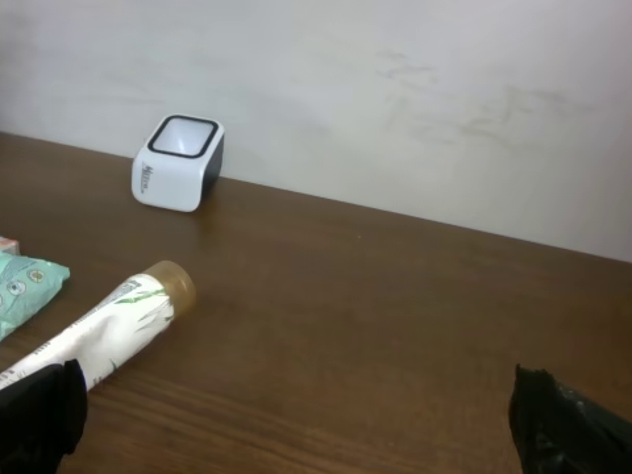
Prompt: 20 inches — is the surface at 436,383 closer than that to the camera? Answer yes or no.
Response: Yes

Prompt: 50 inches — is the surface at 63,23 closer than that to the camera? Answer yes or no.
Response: Yes

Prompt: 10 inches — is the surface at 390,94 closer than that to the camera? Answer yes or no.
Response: No

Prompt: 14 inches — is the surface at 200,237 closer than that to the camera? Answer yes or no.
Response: No

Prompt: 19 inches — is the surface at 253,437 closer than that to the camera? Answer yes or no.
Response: Yes

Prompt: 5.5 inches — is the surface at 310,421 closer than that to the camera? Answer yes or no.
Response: No

